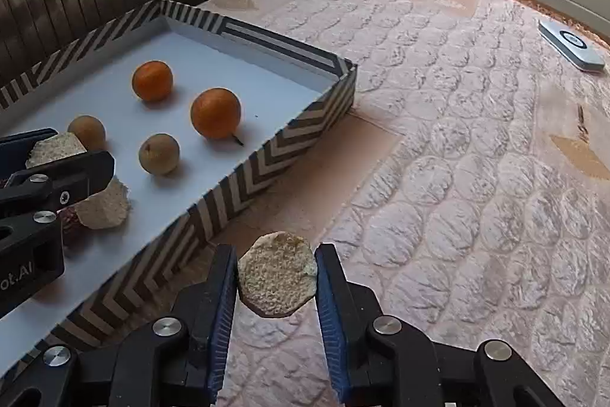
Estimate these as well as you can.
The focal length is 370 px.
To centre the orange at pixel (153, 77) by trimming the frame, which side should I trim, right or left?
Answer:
right
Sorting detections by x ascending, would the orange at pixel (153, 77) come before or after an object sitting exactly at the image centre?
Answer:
before
